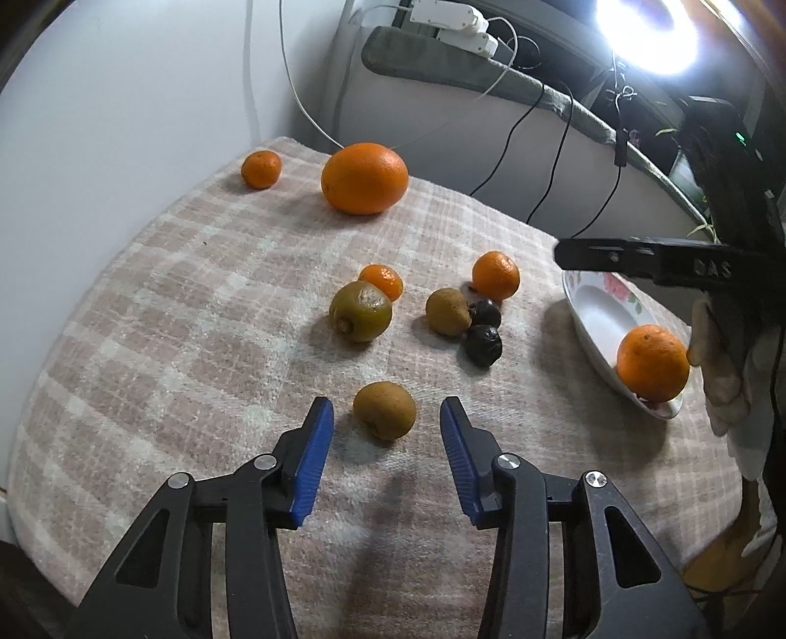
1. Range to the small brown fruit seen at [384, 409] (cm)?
12 cm.
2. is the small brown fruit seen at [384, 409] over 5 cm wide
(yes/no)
No.
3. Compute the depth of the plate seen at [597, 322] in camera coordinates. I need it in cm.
24 cm.
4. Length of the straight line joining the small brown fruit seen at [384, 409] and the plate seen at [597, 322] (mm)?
242 mm.
